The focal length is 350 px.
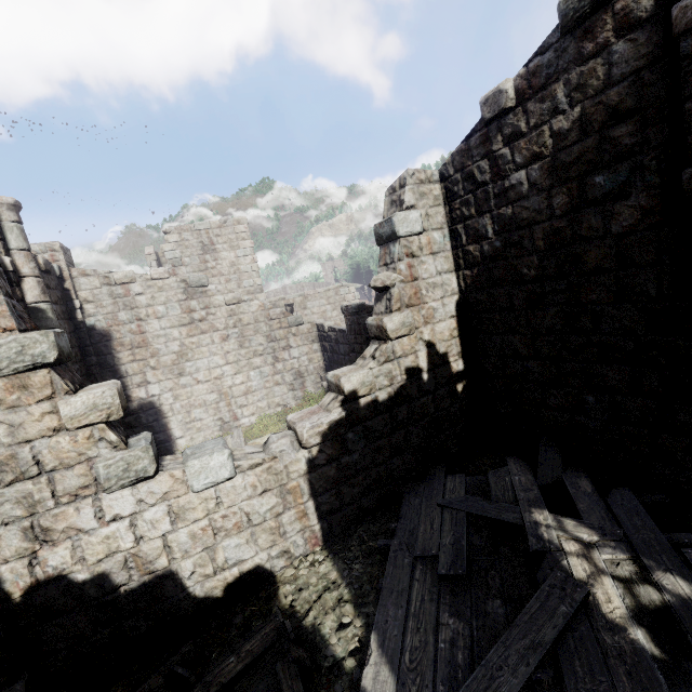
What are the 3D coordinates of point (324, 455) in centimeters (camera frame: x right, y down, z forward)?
(-38, 199, 627)

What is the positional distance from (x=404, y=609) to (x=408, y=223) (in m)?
6.37

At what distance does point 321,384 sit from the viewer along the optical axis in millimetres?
16203

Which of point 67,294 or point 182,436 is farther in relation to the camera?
point 182,436

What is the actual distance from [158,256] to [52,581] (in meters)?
21.6

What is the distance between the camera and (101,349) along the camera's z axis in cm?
1245

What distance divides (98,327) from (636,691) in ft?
50.0

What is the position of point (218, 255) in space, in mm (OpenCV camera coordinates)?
(-6827, -4852, 18594)

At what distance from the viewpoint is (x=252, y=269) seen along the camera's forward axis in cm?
1909

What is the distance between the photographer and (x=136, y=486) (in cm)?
498

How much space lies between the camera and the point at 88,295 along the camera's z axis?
12.3 metres

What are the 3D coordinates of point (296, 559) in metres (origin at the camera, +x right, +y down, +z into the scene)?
(-0.87, 3.76, 6.09)

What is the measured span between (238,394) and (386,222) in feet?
33.5

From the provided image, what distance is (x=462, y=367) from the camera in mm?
7789

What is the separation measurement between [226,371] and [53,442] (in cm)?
978

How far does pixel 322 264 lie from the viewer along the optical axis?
252ft

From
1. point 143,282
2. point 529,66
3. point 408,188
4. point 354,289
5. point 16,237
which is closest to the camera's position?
point 529,66

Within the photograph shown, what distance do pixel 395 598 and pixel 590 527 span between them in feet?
9.35

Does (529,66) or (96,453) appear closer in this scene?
(96,453)

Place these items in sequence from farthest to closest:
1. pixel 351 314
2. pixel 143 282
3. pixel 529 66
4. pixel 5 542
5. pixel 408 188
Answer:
1. pixel 143 282
2. pixel 351 314
3. pixel 408 188
4. pixel 529 66
5. pixel 5 542

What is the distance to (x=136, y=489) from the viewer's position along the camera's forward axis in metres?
4.98

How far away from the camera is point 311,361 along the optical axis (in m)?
16.0

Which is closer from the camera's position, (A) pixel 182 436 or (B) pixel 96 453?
(B) pixel 96 453
